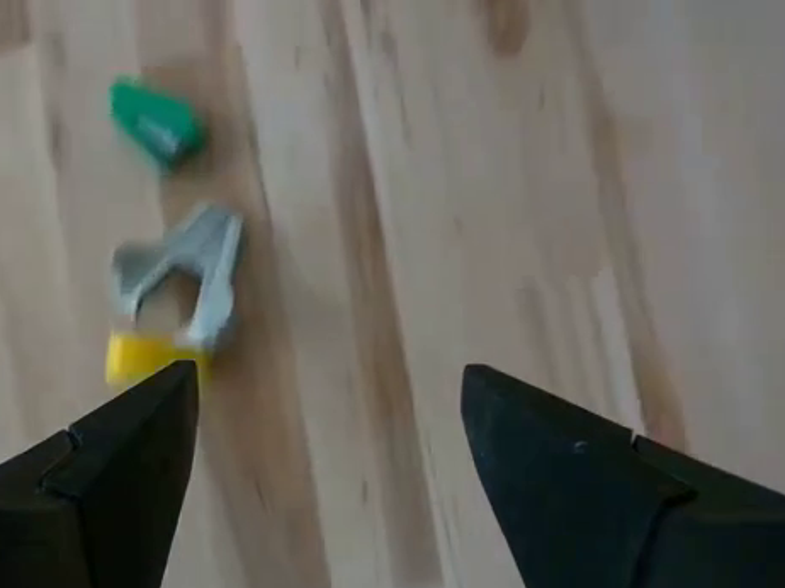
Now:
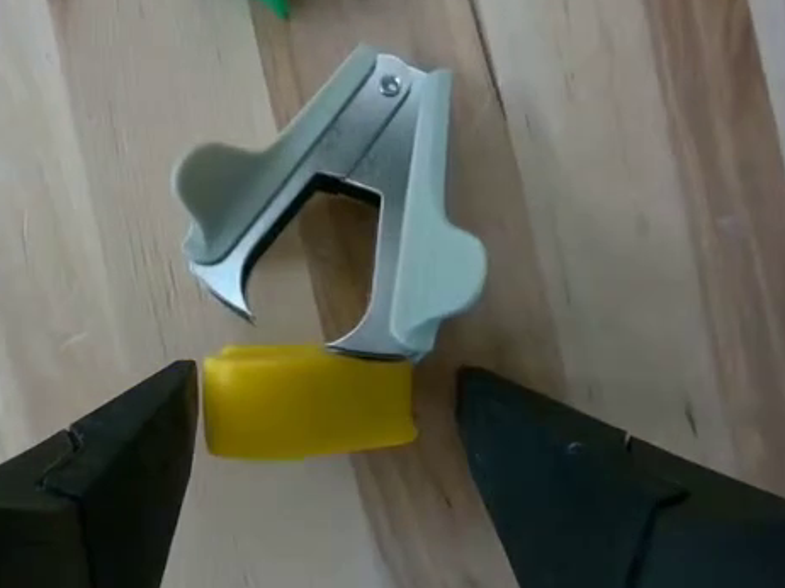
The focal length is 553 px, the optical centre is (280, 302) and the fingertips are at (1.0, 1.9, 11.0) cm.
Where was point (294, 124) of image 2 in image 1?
[169, 234]
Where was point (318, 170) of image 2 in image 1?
[178, 258]
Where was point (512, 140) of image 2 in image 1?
[273, 244]
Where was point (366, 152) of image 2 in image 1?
[201, 248]
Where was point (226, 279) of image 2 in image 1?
[132, 301]
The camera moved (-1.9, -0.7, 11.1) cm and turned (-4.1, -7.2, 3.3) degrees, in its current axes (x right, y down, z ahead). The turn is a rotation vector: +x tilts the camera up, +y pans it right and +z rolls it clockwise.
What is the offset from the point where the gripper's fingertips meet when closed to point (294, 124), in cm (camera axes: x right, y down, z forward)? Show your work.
Same point in image 1: (169, 234)
Lens distortion: small
With the camera's turn undone = (169, 234) rotated by (4.1, 7.2, -3.3) degrees = (234, 199)
Disparity in y = 199 - 124 = 75 px
Pixels from centre = 199 - 302 = -103 px
Depth = (focal length * move down - pixels from centre * move ahead) / disparity = (553 * (-0.7) - (-103) * 11.1) / 75 = (-387.1 - (-1143.3)) / 75 = 756.2 / 75 = 10.1 cm
Right of the camera = (x - centre x) * depth / focal length = (294 - 280) * 10.1 / 553 = 0.3 cm
Down from the camera = (y - centre y) * depth / focal length = (124 - 302) * 10.1 / 553 = -3.3 cm
Offset = (right, down, depth) - fingertips = (0.3, -3.3, 10.1) - (1.0, 1.9, 11.0) = (-0.7, -5.2, -0.9) cm
Between the fingers? no
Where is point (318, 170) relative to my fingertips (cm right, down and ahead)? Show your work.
Same point in image 1: (178, 258)
Lens distortion: small
With the camera's turn undone = (178, 258) rotated by (4.1, 7.2, -3.3) degrees = (245, 223)
Disparity in x = 245 - 318 = -73 px
Pixels from centre = 245 - 280 = -35 px
Depth = (focal length * move right - pixels from centre * move ahead) / disparity = (553 * (-1.9) - (-35) * 11.1) / (-73) = (-1050.7 - (-388.5)) / (-73) = -662.2 / (-73) = 9.1 cm
Right of the camera = (x - centre x) * depth / focal length = (318 - 280) * 9.1 / 553 = 0.6 cm
Down from the camera = (y - centre y) * depth / focal length = (170 - 302) * 9.1 / 553 = -2.2 cm
Offset = (right, down, depth) - fingertips = (0.6, -2.2, 9.1) - (1.0, 1.9, 11.0) = (-0.4, -4.1, -1.9) cm
Between the fingers? no
